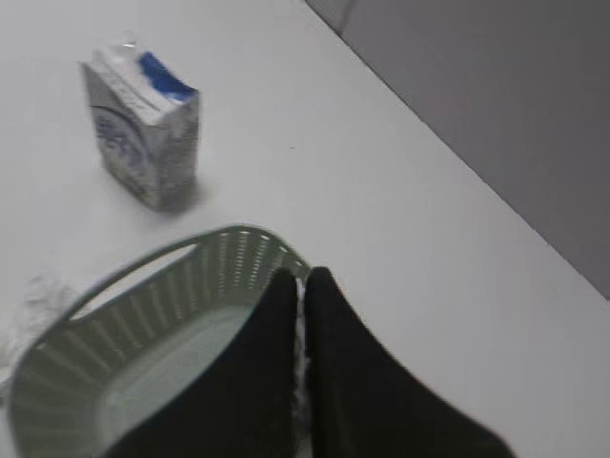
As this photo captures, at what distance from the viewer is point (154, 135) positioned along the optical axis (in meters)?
0.277

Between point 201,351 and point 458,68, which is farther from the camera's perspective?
point 458,68

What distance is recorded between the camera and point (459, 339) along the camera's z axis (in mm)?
329

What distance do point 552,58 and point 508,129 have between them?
0.067 meters

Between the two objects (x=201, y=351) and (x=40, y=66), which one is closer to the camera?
(x=201, y=351)

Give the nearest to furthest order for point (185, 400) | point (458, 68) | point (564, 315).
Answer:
point (185, 400) → point (564, 315) → point (458, 68)

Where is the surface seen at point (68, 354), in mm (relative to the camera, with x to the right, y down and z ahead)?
(-118, 71, 234)

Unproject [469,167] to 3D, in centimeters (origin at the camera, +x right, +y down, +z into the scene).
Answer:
(14.9, -4.1, 43.1)

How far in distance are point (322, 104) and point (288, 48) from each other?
72mm

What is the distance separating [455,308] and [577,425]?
0.105 m

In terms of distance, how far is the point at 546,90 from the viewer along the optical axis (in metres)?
0.354

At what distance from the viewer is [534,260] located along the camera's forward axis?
37.5 cm

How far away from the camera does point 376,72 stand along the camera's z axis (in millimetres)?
467

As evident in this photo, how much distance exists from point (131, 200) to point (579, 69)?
13.08 inches

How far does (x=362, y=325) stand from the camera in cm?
9.2

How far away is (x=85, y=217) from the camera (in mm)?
332

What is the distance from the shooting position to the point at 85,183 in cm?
34.5

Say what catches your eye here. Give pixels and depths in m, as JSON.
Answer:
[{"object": "basket", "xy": [144, 316], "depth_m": 0.259}]
